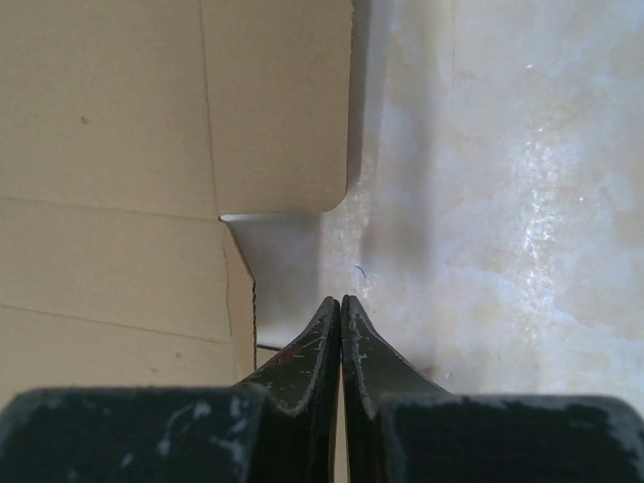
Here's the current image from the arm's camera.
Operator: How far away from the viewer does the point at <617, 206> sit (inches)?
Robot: The camera is 6 in from the point at <617, 206>.
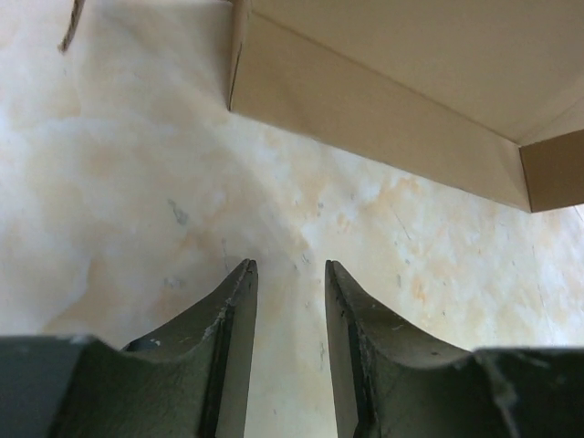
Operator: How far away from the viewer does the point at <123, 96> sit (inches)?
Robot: The camera is 6 in from the point at <123, 96>.
